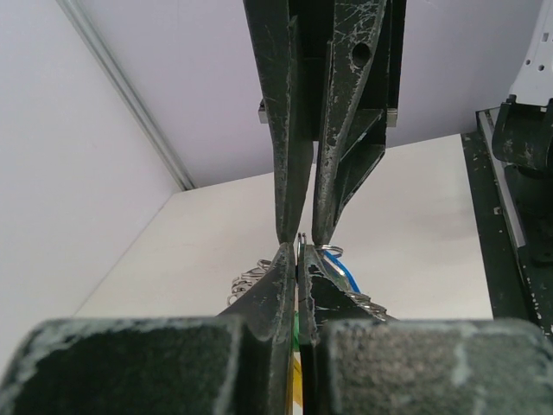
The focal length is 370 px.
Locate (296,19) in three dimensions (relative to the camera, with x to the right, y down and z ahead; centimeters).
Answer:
(0.9, -7.9, 15.6)

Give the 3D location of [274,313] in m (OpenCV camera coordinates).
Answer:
(0.000, 0.023, 0.081)

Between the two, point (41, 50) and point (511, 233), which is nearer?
point (511, 233)

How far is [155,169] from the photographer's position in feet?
3.130

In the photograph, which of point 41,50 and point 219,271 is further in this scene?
point 41,50

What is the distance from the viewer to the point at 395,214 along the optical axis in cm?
56.7

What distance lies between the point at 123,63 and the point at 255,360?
956 mm

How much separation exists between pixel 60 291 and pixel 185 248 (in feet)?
0.756

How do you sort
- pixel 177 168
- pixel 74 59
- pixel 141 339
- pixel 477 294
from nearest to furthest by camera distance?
pixel 141 339
pixel 477 294
pixel 74 59
pixel 177 168

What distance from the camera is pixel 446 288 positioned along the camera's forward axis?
42.5 centimetres

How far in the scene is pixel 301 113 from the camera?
0.551 ft

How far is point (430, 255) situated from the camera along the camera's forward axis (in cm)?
47.4

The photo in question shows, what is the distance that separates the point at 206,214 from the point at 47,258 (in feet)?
0.980

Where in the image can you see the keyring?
[333,251]

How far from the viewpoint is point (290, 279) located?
106 mm

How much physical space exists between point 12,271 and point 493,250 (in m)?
0.732

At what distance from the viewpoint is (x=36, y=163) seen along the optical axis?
0.698 m

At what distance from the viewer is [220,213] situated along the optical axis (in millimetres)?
800
